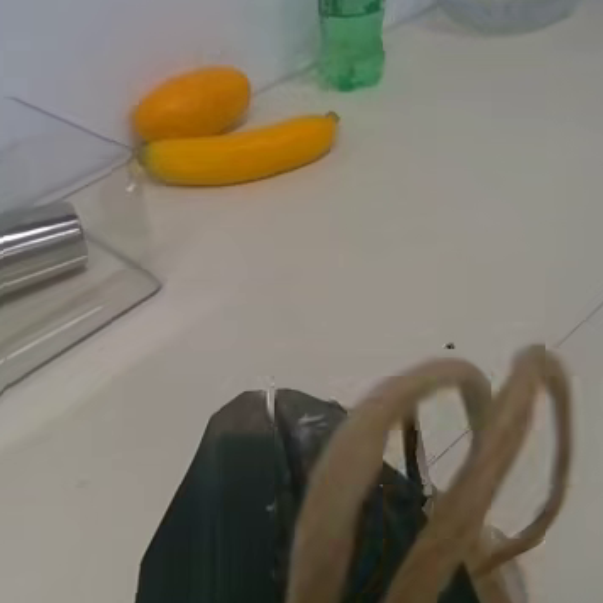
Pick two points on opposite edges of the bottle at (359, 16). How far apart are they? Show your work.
True span ≈ 5.6 cm
Edge pixels: (320, 16), (383, 16)
Apparent span = 383 − 320 = 63 px
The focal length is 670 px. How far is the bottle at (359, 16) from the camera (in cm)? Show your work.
Distance from the camera = focal length × true span ÷ apparent span = 670 × 5.6 ÷ 63 = 59.6 cm
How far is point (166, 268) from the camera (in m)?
0.464
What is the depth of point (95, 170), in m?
0.580
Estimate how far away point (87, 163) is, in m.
0.574
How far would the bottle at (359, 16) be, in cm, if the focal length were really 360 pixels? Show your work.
Distance from the camera = focal length × true span ÷ apparent span = 360 × 5.6 ÷ 63 = 32.0 cm
